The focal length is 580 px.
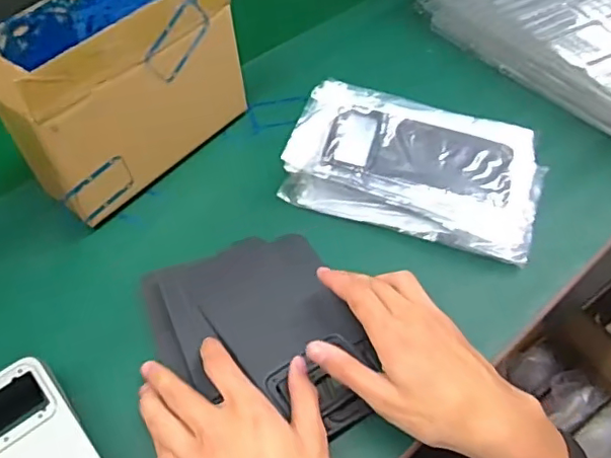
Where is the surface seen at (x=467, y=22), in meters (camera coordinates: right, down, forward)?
(0.174, -0.221, 0.620)

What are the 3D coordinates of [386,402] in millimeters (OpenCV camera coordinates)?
(51, 109, 364)

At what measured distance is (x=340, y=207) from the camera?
1.626 feet

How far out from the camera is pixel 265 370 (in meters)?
0.41

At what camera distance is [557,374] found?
1052 mm

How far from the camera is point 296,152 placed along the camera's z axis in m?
0.49

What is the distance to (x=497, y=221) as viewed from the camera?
47.1 centimetres

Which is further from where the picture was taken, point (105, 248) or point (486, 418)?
point (105, 248)

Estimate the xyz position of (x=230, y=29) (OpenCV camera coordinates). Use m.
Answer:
(-0.064, -0.171, 0.496)

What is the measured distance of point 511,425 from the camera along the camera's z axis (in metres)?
0.34

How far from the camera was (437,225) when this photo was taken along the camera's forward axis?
1.539 feet

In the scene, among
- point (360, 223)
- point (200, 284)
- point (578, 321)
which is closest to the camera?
point (200, 284)

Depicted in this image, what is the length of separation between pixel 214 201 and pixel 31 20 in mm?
196

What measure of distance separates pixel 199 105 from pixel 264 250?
5.81 inches

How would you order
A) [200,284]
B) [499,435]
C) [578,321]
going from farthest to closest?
[578,321]
[200,284]
[499,435]

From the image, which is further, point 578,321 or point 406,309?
point 578,321

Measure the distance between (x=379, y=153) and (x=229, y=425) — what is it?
25.8 cm

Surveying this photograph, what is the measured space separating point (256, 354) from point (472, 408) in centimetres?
15.3

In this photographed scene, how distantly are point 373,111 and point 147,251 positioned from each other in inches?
9.07

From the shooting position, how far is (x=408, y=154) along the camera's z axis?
0.49 m

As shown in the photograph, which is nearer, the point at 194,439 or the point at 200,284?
the point at 194,439

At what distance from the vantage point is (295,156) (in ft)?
1.61

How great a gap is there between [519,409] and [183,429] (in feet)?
0.67
